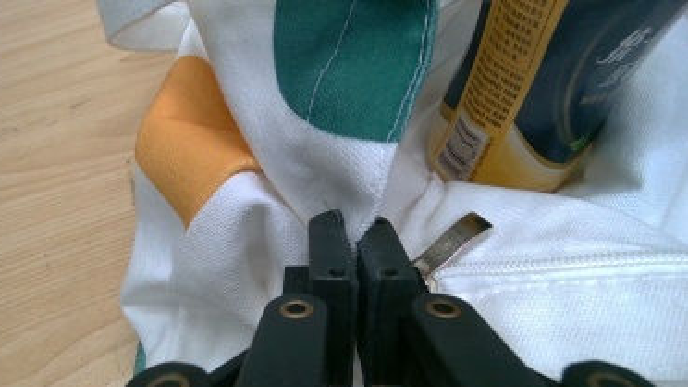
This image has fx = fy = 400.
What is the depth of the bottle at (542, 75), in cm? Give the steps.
True size ≈ 5.1 cm
Edges: (476, 31), (604, 116)
Size in pixels = √((604 − 476)² + (116 − 31)²) = 154 px
Depth = focal length × true size ÷ size in pixels = 400 × 5.1 ÷ 154 = 13.2 cm
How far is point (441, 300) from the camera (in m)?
0.07
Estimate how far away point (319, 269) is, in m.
0.08
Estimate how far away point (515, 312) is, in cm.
9.0
